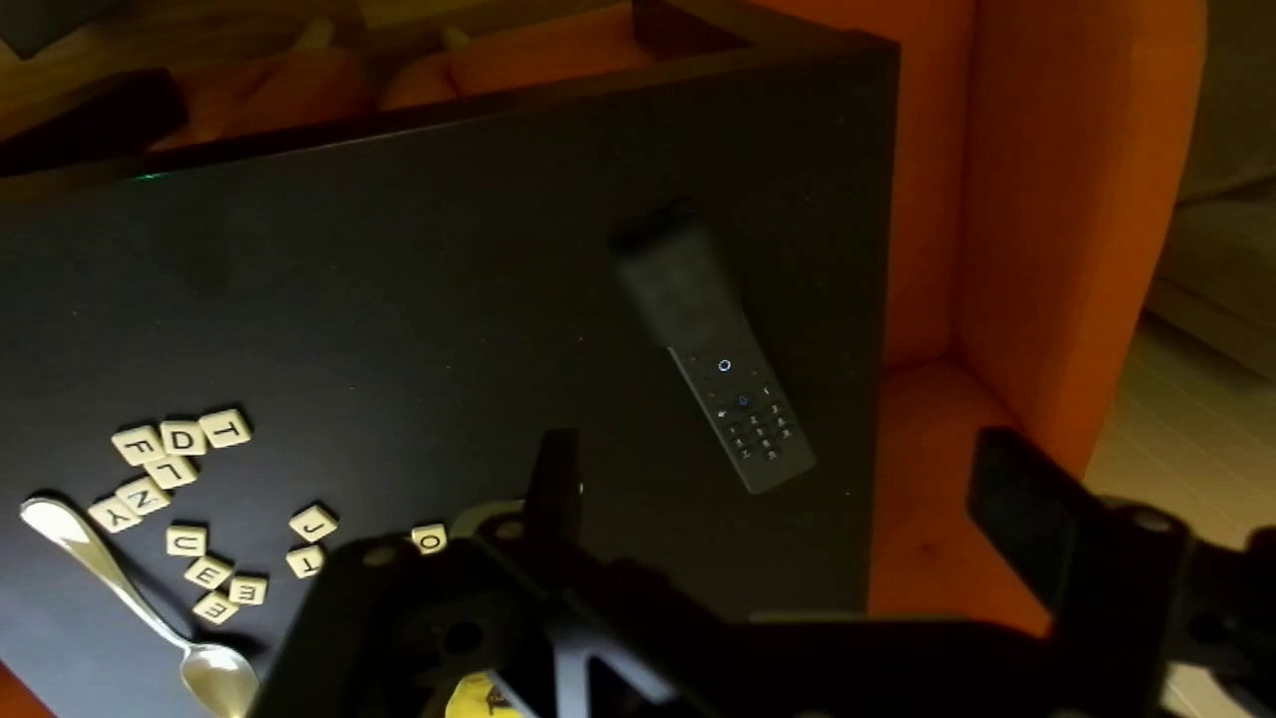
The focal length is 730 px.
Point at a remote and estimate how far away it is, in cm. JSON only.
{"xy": [754, 413], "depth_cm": 41.0}
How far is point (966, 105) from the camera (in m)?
0.86
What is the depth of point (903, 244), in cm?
94.7
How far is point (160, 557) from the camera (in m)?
0.42
